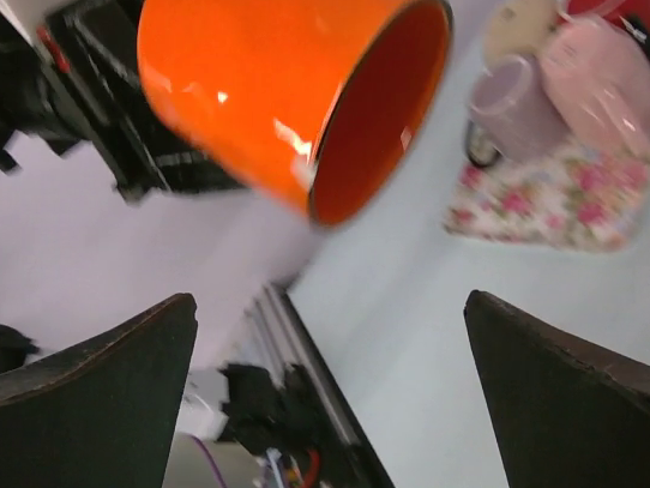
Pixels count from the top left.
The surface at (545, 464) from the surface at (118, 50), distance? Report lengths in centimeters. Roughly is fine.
Close to 22 cm.
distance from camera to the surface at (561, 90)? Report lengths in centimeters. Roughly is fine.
The surface at (561, 90) sits about 42 cm away.
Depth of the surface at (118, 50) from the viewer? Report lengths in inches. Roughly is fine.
About 8 in from the camera.
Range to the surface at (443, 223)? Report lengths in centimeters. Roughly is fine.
Looks like 59 cm.
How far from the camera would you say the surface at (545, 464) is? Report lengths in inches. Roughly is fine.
It's about 4 in away.
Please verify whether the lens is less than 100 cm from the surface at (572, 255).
Yes
